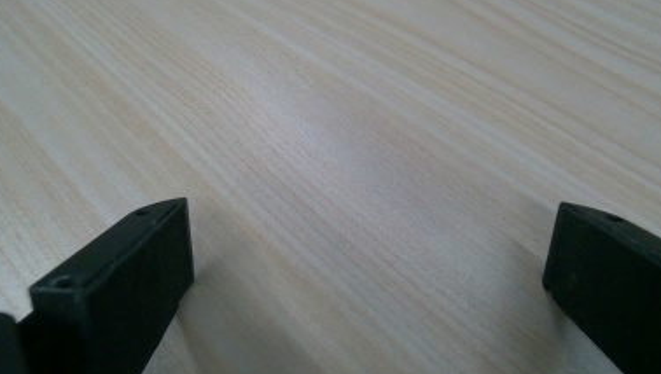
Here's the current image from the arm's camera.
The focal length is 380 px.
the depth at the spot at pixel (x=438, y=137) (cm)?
11.9 centimeters

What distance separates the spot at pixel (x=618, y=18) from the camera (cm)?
14.4 centimeters

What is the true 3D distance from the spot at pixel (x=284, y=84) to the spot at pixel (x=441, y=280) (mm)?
79 millimeters

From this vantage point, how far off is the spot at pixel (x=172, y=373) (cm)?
8.9 centimeters

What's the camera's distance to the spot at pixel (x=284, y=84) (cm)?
12.8 centimeters

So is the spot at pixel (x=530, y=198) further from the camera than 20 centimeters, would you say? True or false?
false

